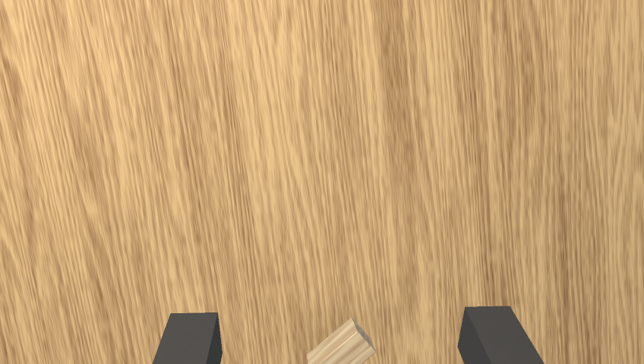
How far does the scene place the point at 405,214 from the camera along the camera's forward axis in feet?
1.39

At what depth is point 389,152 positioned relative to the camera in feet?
1.36

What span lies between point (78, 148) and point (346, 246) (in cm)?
24.4

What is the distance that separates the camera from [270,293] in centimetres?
42.1

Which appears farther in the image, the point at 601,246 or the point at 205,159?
the point at 601,246

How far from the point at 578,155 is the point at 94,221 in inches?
17.42

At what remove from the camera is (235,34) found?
387 millimetres

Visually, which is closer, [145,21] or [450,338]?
[145,21]

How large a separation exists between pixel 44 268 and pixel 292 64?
0.902ft

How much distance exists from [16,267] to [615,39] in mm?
569

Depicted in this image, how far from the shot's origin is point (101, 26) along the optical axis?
1.228 feet

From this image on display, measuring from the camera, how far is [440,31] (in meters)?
0.41

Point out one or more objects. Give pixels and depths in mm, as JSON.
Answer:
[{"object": "block", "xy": [343, 346], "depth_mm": 403}]

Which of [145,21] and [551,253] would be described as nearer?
[145,21]

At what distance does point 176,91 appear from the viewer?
1.272 ft

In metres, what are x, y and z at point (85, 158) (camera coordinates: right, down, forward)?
(-0.198, -0.019, 0.387)

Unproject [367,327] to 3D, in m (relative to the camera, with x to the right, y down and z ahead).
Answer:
(0.043, 0.138, 0.436)

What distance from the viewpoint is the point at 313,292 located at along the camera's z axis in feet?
1.39
